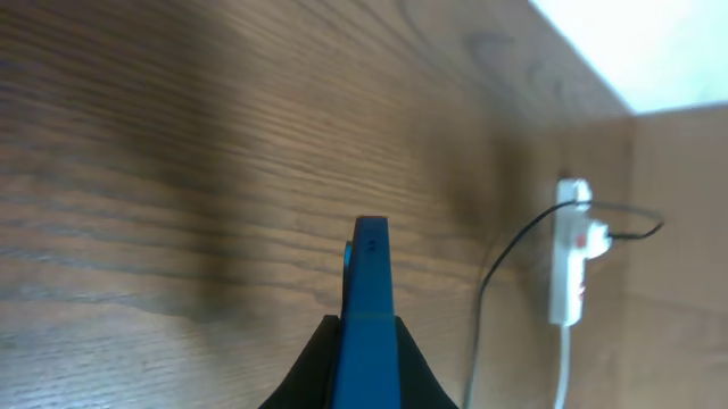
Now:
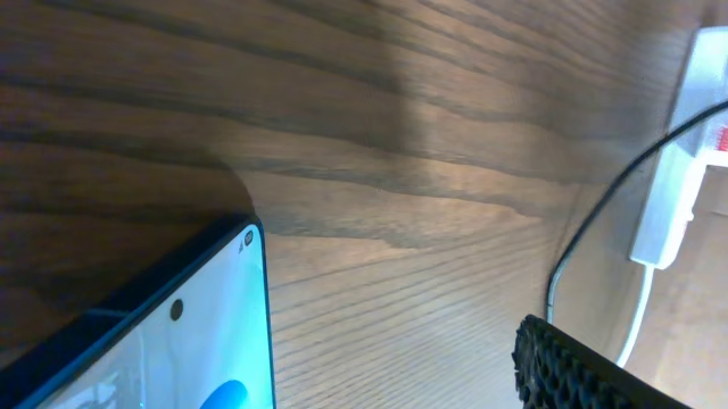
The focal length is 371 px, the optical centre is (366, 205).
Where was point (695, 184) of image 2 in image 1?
[577, 268]
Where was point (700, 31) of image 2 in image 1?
[557, 181]
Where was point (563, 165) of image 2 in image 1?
[484, 258]
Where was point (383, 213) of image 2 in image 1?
[402, 278]
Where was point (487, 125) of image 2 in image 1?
[441, 240]
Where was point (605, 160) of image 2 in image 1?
[511, 255]
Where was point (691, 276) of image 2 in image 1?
[622, 346]
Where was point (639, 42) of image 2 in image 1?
[517, 193]
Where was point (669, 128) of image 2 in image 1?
[554, 235]
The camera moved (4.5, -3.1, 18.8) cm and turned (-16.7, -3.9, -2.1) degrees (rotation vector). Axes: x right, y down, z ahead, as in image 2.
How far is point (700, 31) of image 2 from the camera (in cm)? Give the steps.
Same point in image 1: (557, 181)
Lens distortion: small
Without the rotation = (557, 181) rotated by (16.7, 3.9, 2.1) degrees = (607, 72)
Parallax in x = 607 - 700 = -93 px
Pixels from centre = 607 - 366 = 241 px
Depth = (focal length * move right - pixels from centre * move ahead) / parallax = (371 * 4.5 - 241 * 18.8) / (-93) = (1669.5 - 4530.8) / (-93) = -2861.3 / (-93) = 30.8 cm
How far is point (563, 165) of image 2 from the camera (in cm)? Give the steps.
Same point in image 1: (484, 258)
Lens distortion: small
Without the rotation = (484, 258) rotated by (16.7, 3.9, 2.1) degrees = (512, 154)
Parallax in x = 512 - 563 = -51 px
Pixels from centre = 512 - 366 = 146 px
Depth = (focal length * move right - pixels from centre * move ahead) / parallax = (371 * 4.5 - 146 * 18.8) / (-51) = (1669.5 - 2744.8) / (-51) = -1075.3 / (-51) = 21.1 cm
